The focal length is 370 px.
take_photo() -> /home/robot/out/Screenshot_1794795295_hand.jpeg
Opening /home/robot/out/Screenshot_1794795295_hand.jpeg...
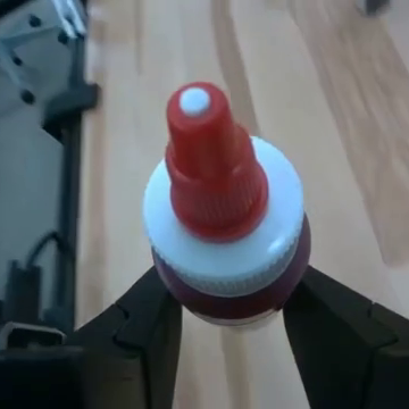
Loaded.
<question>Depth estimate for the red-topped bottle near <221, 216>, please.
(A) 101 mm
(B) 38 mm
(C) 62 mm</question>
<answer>(C) 62 mm</answer>
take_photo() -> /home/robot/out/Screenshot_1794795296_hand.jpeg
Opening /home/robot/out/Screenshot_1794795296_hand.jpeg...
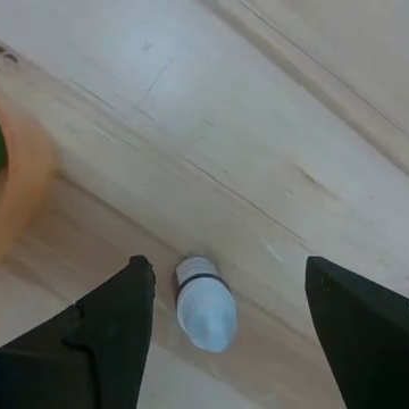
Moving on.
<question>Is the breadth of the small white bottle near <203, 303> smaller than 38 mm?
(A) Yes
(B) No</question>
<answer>(A) Yes</answer>
